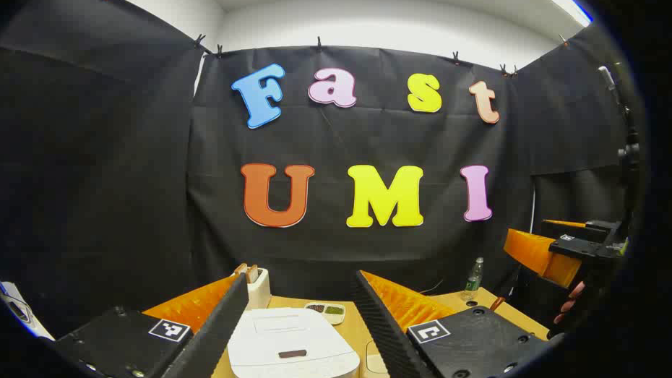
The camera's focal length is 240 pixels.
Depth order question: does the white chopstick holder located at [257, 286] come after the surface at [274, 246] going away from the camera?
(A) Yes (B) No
B

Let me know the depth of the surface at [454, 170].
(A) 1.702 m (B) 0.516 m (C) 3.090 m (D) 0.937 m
D

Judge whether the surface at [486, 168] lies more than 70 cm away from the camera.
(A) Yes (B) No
A

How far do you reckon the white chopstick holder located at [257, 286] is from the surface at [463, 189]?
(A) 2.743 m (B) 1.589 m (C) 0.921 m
C

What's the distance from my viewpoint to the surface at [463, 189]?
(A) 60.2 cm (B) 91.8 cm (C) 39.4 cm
B

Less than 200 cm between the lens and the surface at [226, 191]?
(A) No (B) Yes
B

